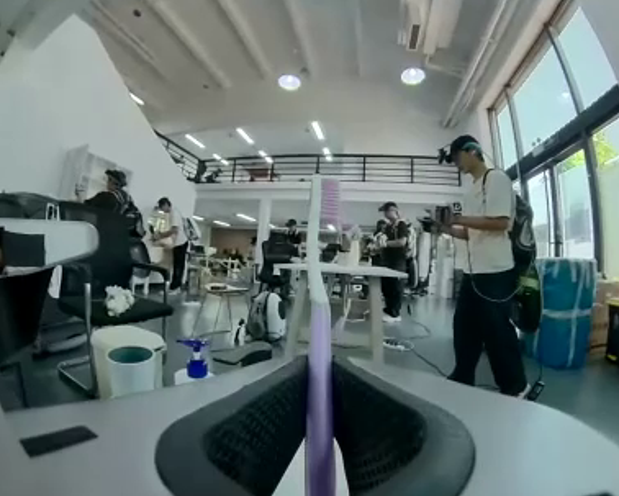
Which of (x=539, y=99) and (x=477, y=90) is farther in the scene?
(x=477, y=90)

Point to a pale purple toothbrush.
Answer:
[323,302]

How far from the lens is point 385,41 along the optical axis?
3.847m

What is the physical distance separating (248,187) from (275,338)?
179.12 inches

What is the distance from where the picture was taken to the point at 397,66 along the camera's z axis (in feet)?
14.448

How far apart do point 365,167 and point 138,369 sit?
5508mm

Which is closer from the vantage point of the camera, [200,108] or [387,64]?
[387,64]

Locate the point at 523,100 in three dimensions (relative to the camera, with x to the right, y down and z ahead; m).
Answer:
(3.608, -2.504, 2.920)

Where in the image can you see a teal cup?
[133,362]

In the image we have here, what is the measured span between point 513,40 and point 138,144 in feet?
19.493

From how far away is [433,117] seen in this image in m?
4.785

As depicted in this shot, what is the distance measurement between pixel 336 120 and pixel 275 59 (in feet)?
6.858

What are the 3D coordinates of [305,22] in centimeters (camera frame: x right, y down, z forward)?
(-14.7, -438.2, 374.8)

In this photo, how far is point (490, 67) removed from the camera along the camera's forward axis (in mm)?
3059

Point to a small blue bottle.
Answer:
[194, 359]

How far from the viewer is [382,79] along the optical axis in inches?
193.40

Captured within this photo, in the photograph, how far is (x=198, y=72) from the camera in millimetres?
5132

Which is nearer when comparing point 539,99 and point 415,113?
point 539,99

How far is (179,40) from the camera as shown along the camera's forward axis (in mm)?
3937

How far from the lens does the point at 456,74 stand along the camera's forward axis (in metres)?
3.810
